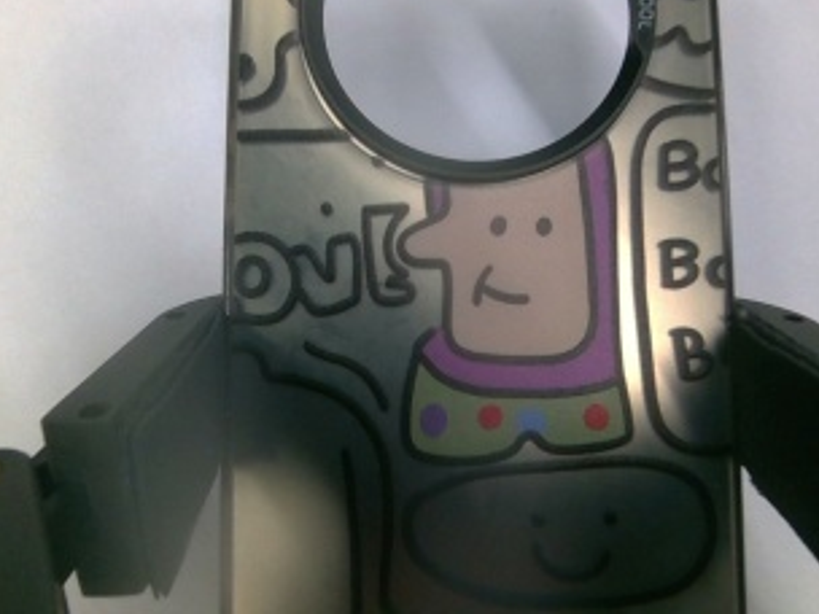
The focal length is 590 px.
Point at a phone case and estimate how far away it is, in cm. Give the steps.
Pixel: (480, 467)
Endpoints: (227, 290), (728, 290)
Span in the image = 728 - 227 = 501 px
Physical span ≈ 6.6 cm
Distance from the camera = focal length × physical span / span in the image = 590 × 6.6 / 501 = 7.8 cm
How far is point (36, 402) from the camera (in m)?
0.119
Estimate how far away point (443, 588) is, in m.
0.075
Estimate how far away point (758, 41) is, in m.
0.128
